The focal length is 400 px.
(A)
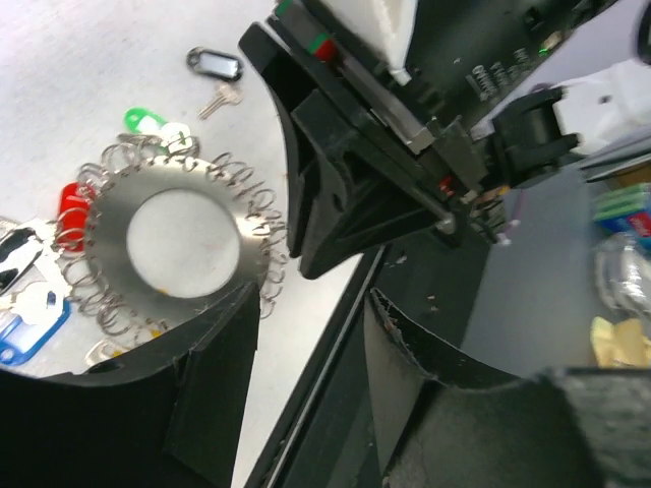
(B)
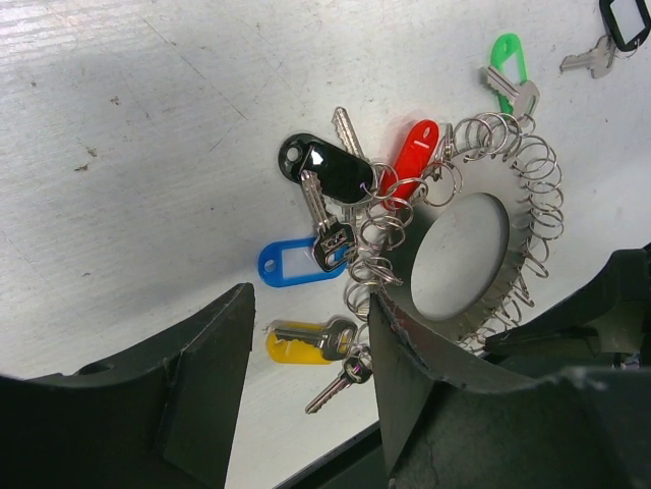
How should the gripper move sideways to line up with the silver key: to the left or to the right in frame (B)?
Right.
